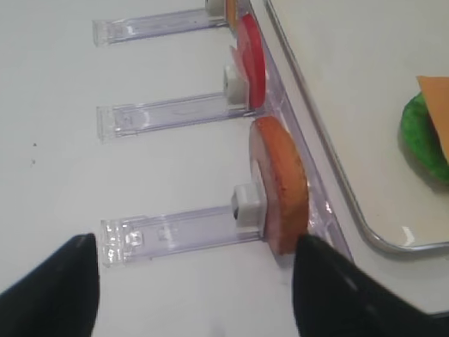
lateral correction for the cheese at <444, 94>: right
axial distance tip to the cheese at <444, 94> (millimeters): 229
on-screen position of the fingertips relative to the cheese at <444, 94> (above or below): below
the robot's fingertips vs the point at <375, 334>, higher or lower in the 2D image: higher
